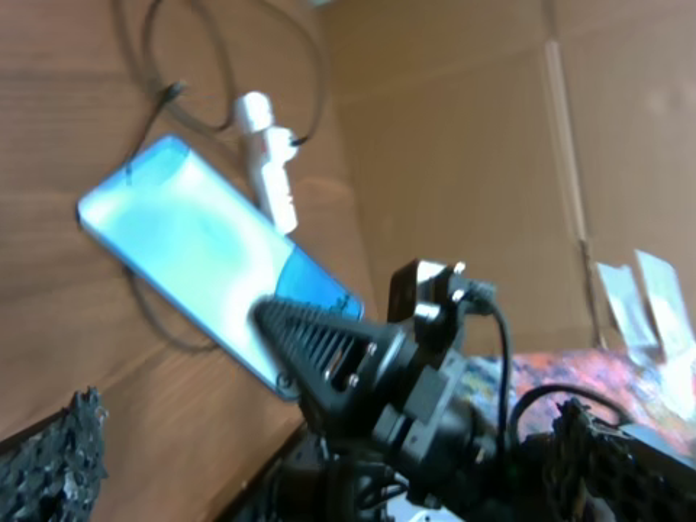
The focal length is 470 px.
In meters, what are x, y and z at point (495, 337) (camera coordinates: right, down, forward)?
(0.315, 0.163, 1.022)

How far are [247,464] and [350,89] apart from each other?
0.79m

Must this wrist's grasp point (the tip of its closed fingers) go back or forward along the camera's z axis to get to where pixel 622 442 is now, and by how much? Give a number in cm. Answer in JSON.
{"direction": "back", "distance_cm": 1.8}

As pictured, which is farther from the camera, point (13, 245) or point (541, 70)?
point (541, 70)

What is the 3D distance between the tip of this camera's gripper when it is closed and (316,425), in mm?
173

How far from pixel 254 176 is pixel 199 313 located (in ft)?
1.52

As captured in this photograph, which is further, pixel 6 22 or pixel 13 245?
pixel 6 22

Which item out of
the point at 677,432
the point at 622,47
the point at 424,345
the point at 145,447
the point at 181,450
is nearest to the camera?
the point at 424,345

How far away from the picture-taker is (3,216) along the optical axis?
0.35 m

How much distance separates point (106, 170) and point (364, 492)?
1.347 feet

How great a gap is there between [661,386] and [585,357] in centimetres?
14.5

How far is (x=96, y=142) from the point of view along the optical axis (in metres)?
0.44

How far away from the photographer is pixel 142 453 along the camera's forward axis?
1.411 feet

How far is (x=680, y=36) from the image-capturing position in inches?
32.54

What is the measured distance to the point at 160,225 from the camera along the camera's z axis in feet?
0.81

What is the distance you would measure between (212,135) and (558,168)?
66.3cm

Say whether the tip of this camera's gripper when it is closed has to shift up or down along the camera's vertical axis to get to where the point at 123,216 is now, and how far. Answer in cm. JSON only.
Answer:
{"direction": "up", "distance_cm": 5.7}

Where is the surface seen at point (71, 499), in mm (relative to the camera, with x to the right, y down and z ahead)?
(-50, 43, 83)

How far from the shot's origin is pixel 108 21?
0.47 m

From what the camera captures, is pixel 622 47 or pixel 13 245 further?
pixel 622 47

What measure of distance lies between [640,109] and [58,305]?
0.96m

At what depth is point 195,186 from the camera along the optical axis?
26.3 centimetres

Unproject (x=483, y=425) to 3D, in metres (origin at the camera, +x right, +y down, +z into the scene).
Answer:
(0.075, 0.092, 0.265)

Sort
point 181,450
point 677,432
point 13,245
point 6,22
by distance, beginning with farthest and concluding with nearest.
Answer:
1. point 677,432
2. point 181,450
3. point 6,22
4. point 13,245

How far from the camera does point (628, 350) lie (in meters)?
0.94

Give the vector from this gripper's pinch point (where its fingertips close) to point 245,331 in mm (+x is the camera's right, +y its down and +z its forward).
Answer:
(-50, 3, 153)

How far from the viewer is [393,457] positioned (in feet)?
0.74
